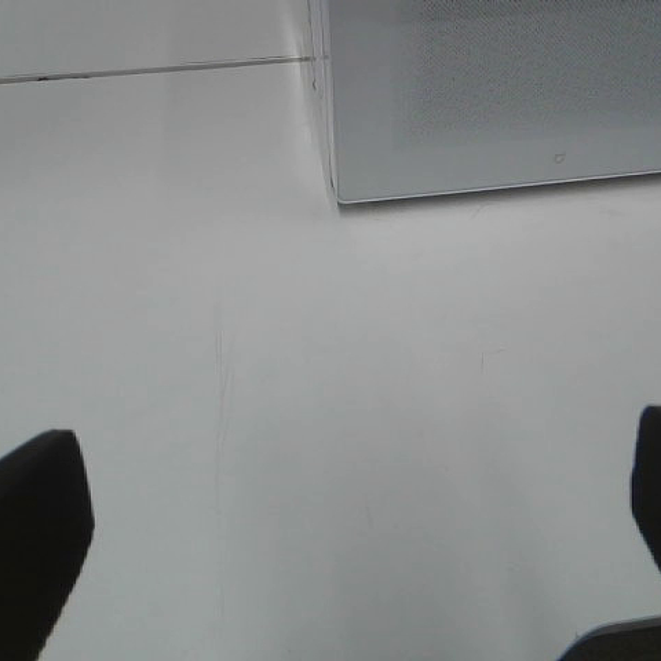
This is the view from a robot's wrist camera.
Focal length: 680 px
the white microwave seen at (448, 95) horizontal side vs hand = right
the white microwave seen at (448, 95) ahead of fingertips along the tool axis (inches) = 15.1
